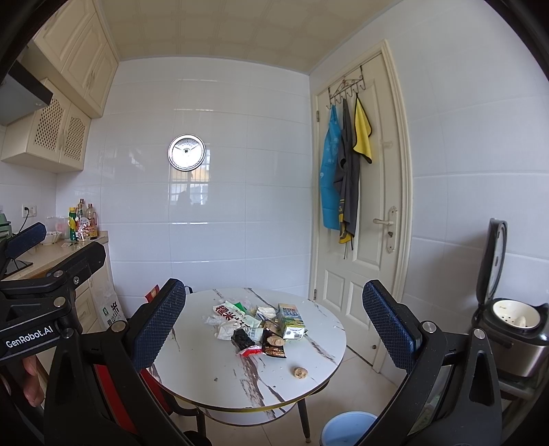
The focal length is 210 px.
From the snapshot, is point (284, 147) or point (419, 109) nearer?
point (419, 109)

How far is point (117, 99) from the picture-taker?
1.21 metres

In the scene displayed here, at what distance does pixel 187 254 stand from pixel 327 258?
1.10 m

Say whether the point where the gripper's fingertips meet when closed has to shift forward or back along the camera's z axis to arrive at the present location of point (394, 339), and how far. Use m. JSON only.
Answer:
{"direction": "back", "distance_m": 0.057}

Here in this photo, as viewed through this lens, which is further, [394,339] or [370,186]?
[370,186]

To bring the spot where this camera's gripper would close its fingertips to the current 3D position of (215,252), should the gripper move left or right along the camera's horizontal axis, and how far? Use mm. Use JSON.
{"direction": "left", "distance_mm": 452}

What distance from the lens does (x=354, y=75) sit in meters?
1.22

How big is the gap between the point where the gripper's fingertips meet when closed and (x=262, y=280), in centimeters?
170.1

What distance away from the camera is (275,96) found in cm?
173.0

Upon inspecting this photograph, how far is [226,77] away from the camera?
61.33 inches

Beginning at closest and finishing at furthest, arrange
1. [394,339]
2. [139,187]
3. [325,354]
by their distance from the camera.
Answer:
[394,339]
[325,354]
[139,187]

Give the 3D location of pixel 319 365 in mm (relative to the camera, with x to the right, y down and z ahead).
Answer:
(100, 306, 367)

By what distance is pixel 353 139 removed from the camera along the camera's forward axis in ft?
4.14

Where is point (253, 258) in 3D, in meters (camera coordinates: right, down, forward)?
(-0.161, 0.307, 1.721)

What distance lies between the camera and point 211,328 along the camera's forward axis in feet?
1.65

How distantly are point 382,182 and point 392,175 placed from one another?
8.7 centimetres

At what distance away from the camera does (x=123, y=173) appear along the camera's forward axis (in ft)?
4.29

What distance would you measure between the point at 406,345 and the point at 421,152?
1.08 meters

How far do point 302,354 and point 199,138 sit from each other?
159.9 centimetres

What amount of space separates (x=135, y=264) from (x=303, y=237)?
1.45 metres

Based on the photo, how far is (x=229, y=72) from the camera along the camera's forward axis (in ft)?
5.12

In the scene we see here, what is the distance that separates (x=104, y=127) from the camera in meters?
1.20

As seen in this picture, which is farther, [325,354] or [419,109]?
[419,109]

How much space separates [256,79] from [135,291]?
2.13 metres

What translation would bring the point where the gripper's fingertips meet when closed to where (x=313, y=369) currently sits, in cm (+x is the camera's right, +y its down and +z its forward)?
(8.2, 27.0, 22.5)

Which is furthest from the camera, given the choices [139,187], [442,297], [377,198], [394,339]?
[139,187]

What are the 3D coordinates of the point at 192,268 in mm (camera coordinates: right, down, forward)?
(-630, 366, 1545)
